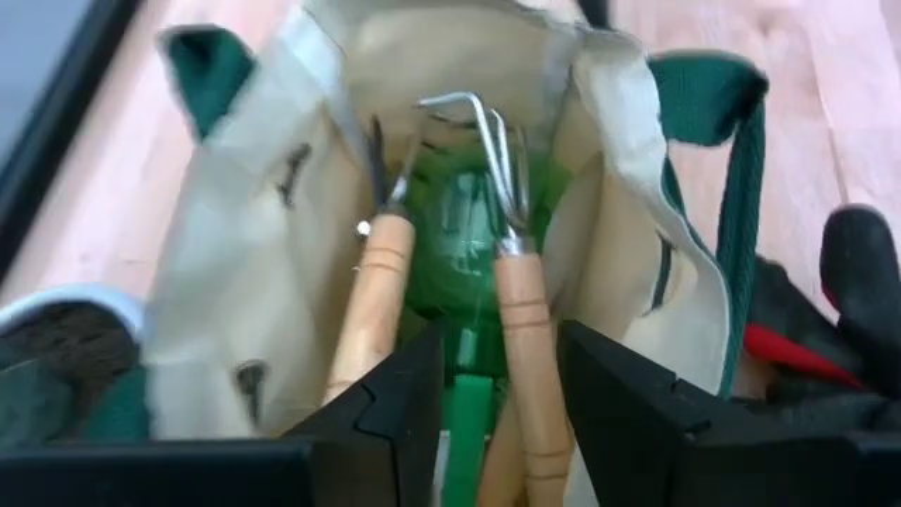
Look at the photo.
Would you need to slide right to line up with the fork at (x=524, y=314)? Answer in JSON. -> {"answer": true}
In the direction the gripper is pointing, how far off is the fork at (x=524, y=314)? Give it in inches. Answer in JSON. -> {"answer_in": 1.4}
